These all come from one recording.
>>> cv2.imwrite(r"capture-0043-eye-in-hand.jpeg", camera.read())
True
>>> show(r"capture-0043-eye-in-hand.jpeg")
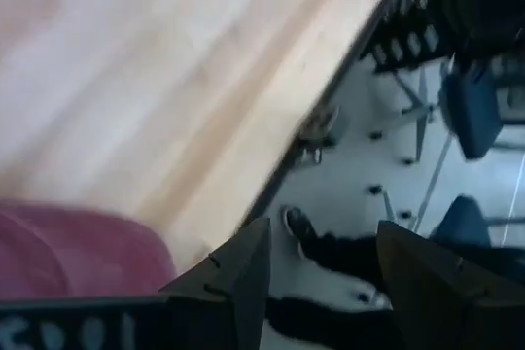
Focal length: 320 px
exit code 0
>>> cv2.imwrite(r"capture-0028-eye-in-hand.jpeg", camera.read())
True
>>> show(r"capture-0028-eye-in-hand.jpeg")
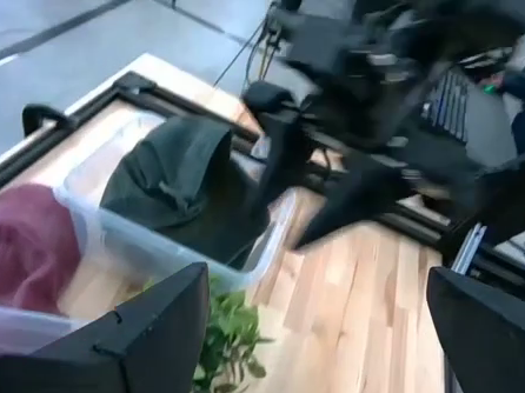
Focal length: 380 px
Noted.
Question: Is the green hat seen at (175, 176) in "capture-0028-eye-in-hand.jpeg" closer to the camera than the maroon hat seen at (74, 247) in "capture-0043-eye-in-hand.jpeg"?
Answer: nope

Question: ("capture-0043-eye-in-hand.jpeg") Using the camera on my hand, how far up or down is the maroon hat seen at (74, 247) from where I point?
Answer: down by 66mm

